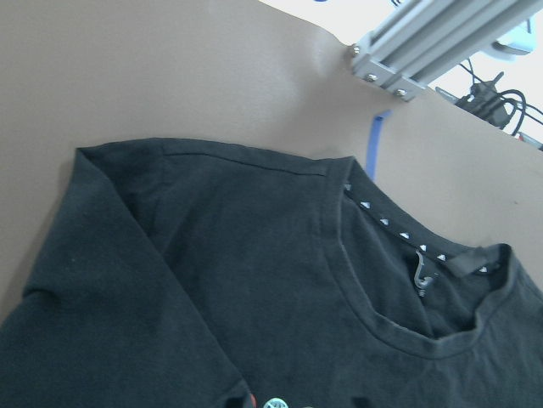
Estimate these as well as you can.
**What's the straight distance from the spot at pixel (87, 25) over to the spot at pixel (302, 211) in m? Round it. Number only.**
0.18

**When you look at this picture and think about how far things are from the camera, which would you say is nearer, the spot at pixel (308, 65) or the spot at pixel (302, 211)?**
spot at pixel (302, 211)

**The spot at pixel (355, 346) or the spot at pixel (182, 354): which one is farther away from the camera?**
spot at pixel (355, 346)

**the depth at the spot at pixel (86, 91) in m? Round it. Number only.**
0.24

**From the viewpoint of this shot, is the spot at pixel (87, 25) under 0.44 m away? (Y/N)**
Y.

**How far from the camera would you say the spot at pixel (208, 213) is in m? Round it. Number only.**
0.25

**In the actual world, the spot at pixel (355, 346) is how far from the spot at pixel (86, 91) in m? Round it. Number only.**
0.24

